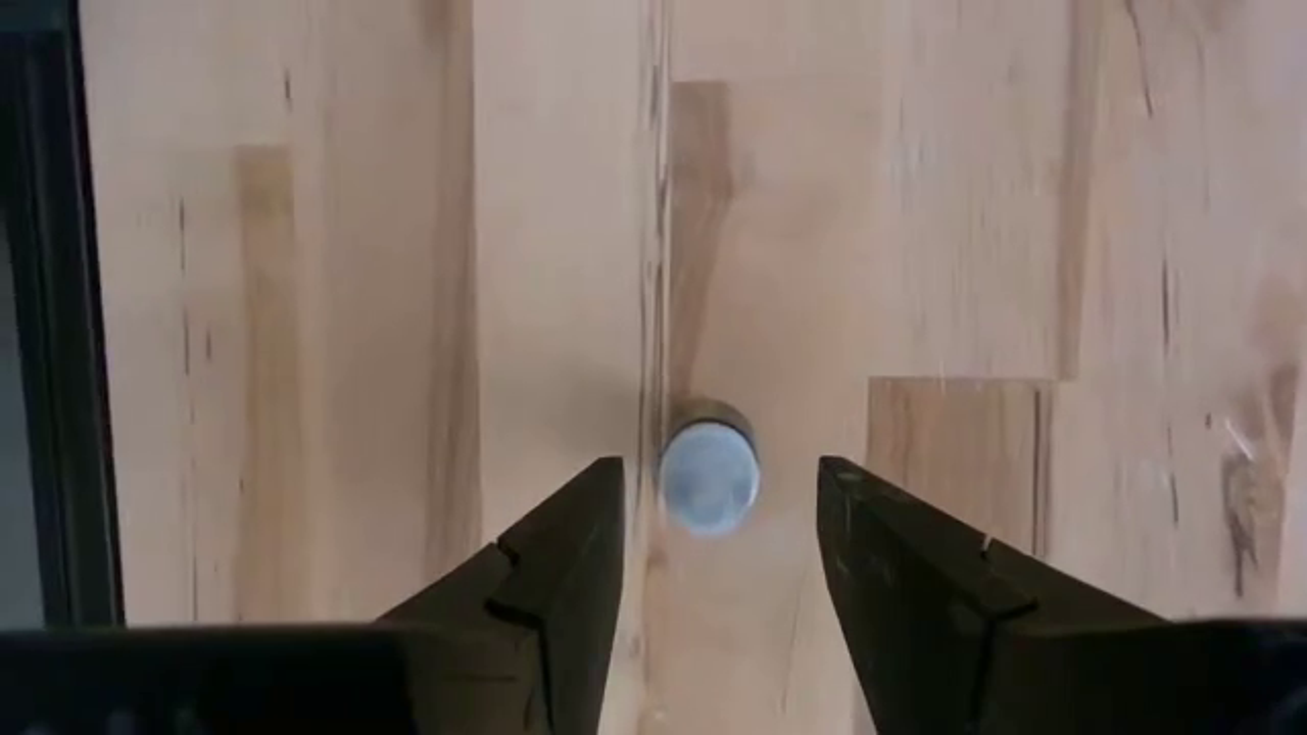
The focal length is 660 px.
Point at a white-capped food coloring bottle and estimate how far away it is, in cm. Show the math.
Location: (709, 470)
Edges: (660, 468), (758, 468)
Apparent span = 758 - 660 = 98 px
Physical span ≈ 1.8 cm
Depth = focal length × physical span / apparent span = 660 × 1.8 / 98 = 12.1 cm
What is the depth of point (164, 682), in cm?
3.5
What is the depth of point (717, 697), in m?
0.154
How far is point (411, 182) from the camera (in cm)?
14.9
